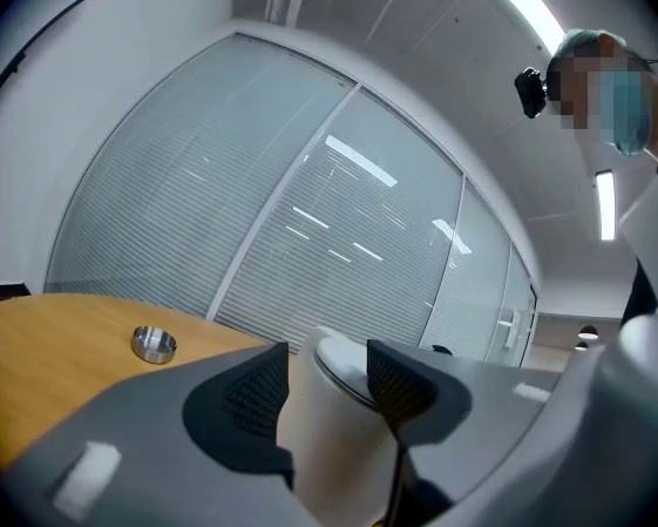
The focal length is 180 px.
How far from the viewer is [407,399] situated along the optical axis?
0.069m

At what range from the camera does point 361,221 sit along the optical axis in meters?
0.872

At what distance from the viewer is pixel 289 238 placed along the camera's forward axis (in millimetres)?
766

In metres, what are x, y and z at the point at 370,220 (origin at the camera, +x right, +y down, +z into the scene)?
(0.212, -0.226, 0.886)

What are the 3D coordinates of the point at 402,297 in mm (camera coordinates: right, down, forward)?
(417, 195, 945)

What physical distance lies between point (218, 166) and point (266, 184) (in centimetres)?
24.4

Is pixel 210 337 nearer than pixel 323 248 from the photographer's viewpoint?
Yes

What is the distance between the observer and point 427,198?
1020 millimetres

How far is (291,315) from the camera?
0.764m

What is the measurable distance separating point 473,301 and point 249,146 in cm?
184.8

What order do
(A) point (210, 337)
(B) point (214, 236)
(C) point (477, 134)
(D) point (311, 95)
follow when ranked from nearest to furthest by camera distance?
1. (A) point (210, 337)
2. (B) point (214, 236)
3. (D) point (311, 95)
4. (C) point (477, 134)

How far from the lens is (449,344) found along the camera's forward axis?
1.091 m

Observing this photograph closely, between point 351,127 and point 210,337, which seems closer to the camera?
point 210,337

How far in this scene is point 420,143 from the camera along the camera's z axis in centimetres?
102.8

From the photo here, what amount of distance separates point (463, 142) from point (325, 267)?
72.10 inches

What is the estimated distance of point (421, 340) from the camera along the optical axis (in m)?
0.988

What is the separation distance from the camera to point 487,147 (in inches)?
54.53

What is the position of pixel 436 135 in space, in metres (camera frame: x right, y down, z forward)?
(0.879, -1.054, 1.112)

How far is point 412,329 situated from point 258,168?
119.5cm

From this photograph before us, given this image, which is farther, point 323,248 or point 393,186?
point 393,186

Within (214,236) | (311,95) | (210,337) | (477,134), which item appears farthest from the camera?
(477,134)

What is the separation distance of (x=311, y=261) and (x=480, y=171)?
1912 millimetres

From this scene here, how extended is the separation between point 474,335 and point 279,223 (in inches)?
68.62
